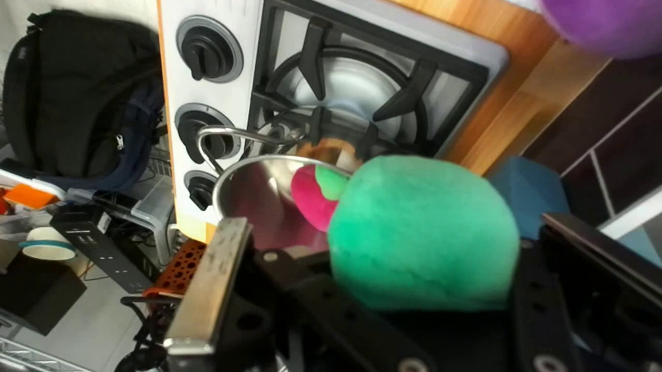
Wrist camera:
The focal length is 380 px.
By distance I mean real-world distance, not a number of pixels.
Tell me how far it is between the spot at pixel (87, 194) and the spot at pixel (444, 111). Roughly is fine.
Approx. 112 cm.

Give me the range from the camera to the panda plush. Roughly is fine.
No panda plush in view.

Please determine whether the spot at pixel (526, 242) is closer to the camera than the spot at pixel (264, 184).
Yep.

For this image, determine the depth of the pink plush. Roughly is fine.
Approx. 27 cm.

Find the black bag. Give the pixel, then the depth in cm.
(83, 103), 91 cm

